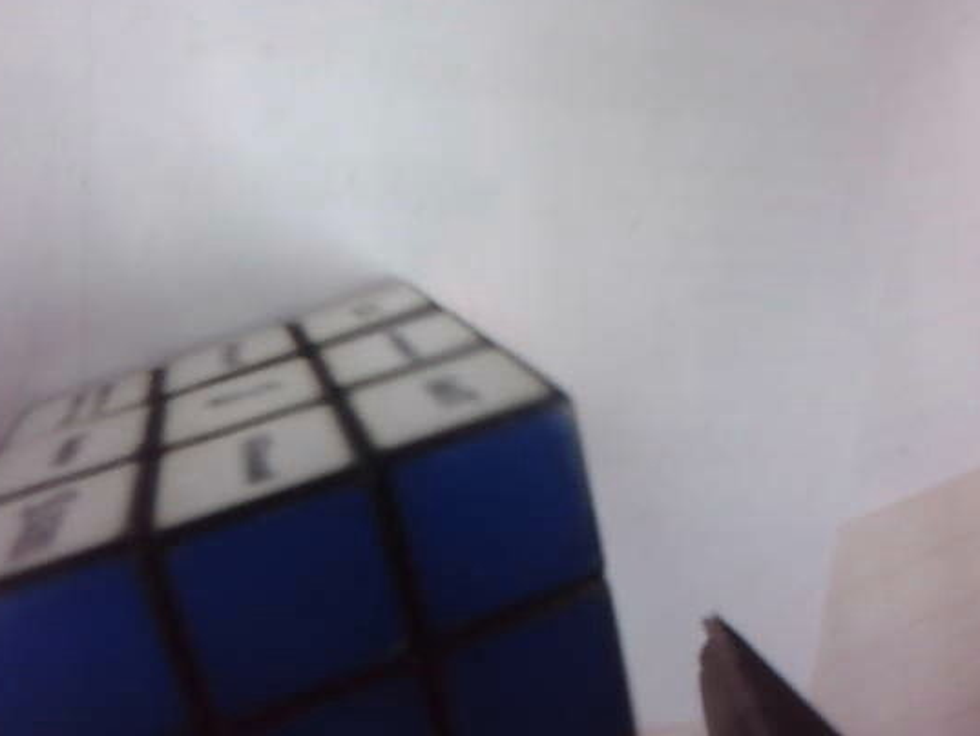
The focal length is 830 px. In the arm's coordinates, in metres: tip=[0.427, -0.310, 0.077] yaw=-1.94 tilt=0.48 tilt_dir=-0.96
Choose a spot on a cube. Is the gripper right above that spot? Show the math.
Cube: pixel (314, 525)
Spot straight below the gripper: (376, 632)
Offset right in the image ≈ -0.010 m
Offset up in the image ≈ 0.022 m
Image right, in the arm's axes = (cos(yaw), sin(yaw)) = (cos(-1.94), sin(-1.94)) = (-0.361, -0.933)
Image up, in the arm's axes = (-sin(yaw), cos(yaw)) = (0.933, -0.361)
Move = offset right * image right + offset up * image up = -0.010 * (-0.361, -0.933) + 0.022 * (0.933, -0.361) = (0.024, 0.001) m
New position = tip + move = (0.427, -0.310) + (0.024, 0.001) = (0.451, -0.309) m
Length of the move = sqrt(0.024^2 + 0.001^2) = 0.024 m
Lined up (within 0.02 m)? 0.024 >= 0.02, so no
